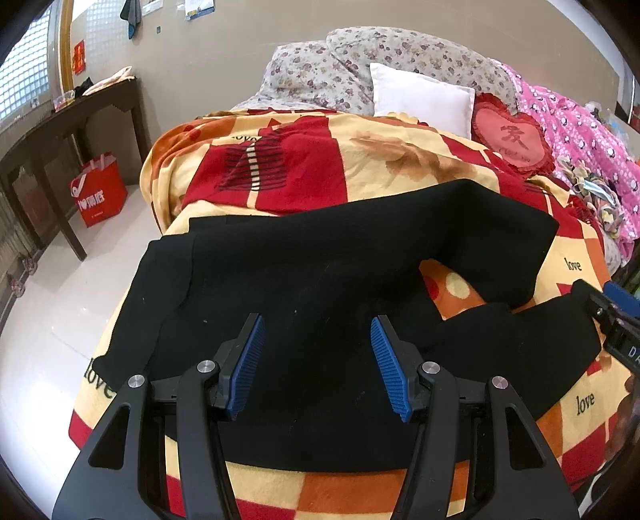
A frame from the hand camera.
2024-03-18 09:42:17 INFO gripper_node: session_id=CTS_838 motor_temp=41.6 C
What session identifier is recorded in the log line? CTS_838
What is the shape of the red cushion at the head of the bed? Heart-shaped
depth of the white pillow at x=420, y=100 I'd estimate 25.2 inches.
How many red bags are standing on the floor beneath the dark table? There is one red bag on the floor.
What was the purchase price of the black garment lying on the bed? The price of the black garment cannot be determined from the photo.
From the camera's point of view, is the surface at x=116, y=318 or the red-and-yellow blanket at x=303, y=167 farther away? I think the red-and-yellow blanket at x=303, y=167.
